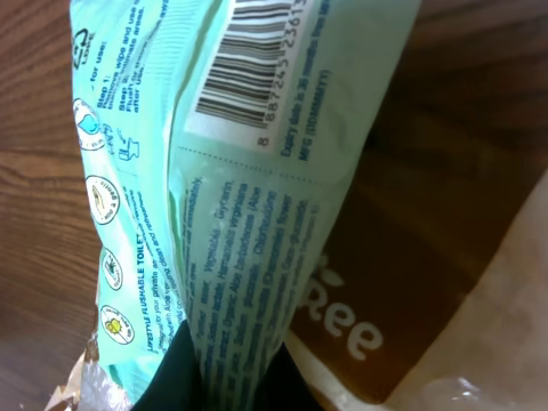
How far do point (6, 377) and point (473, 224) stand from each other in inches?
12.84

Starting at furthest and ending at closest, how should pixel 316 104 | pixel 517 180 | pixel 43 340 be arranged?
1. pixel 43 340
2. pixel 517 180
3. pixel 316 104

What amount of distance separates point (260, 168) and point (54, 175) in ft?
0.46

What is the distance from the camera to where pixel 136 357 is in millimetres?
115

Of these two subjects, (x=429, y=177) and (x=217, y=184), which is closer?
(x=217, y=184)

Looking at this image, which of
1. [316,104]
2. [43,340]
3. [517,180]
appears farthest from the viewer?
[43,340]

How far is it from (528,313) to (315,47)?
0.07 m

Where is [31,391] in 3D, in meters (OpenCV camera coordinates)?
(-0.171, 0.131, 0.246)

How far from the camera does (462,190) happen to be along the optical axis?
0.09 meters

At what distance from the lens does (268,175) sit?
6.5 cm

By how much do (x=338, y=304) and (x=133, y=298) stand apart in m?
0.06

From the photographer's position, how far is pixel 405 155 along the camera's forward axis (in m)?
0.09

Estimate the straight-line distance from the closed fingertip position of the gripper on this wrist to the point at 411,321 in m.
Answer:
0.04

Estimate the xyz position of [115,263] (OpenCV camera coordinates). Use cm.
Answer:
(-4.8, 1.8, 10.8)

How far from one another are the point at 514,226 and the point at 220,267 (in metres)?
0.07

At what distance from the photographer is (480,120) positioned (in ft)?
0.28

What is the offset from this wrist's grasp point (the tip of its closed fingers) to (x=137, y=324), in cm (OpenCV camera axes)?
(-3.3, 0.2, 1.6)

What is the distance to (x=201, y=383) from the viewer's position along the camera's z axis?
0.233ft

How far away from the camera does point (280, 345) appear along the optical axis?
7.2 centimetres

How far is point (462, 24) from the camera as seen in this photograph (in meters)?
0.08

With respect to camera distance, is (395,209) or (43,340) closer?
(395,209)

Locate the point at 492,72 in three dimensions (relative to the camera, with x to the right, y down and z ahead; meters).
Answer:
(0.046, -0.028, 0.082)

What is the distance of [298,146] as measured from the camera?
0.06 metres

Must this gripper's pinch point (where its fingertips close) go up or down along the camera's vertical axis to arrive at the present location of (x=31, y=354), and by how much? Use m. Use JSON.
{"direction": "down", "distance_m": 0.064}

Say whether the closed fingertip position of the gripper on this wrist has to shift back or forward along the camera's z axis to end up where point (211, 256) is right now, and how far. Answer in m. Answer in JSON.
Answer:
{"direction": "back", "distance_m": 0.027}

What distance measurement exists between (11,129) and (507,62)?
195 millimetres
